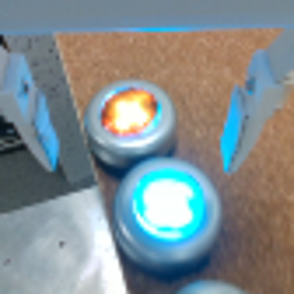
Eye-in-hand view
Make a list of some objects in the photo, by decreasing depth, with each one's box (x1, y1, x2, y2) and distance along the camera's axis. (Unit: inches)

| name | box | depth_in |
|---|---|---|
| round silver canister | [84, 80, 175, 168] | 10.1 |
| round silver canister | [112, 158, 220, 273] | 8.4 |

